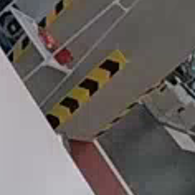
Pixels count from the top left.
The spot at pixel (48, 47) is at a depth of 2.32m.
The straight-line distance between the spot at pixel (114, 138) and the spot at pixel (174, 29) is 1.81m.
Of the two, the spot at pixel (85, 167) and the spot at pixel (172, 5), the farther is the spot at pixel (85, 167).
